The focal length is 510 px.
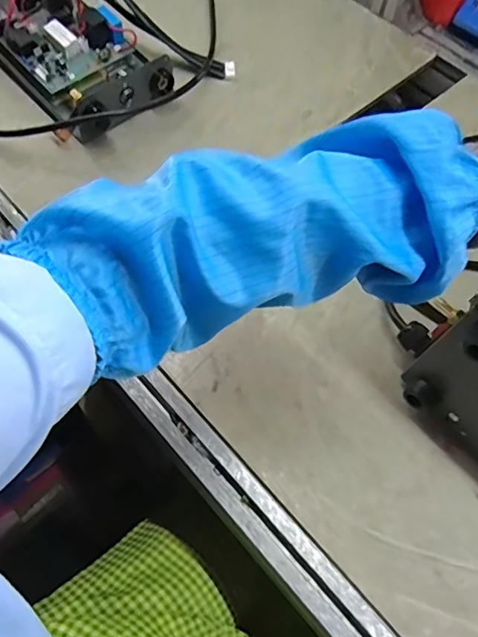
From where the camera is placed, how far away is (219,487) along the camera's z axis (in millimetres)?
453

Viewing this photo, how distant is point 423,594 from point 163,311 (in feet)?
1.12

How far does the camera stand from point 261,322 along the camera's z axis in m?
0.53

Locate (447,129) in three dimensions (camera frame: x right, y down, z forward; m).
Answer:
(0.115, -0.104, 0.289)

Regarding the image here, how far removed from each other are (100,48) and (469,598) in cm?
72.8

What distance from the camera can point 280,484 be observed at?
45.6cm

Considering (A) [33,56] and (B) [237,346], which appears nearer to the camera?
(B) [237,346]

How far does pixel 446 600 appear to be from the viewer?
41.9 cm

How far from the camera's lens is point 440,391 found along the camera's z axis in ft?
1.53

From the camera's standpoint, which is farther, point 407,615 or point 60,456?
point 60,456

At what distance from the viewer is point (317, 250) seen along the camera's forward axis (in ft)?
0.93

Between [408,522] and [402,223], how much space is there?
0.29 m

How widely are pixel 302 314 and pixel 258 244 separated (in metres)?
0.28

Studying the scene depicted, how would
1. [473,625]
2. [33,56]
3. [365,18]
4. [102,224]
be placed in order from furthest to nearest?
[365,18] → [33,56] → [473,625] → [102,224]

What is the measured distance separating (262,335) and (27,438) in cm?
33.8

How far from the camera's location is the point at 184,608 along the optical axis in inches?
19.99

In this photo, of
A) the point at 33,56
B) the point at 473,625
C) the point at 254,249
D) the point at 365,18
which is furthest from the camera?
the point at 365,18

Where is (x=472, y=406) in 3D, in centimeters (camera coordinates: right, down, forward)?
(20.8, 8.0, 46.3)

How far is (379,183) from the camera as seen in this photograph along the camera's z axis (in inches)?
11.43

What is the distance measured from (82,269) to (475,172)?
215mm

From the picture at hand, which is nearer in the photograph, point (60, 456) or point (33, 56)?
point (33, 56)

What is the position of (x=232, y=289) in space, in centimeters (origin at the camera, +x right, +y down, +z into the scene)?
(-0.4, -1.5, 26.9)

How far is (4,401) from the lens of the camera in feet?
0.64
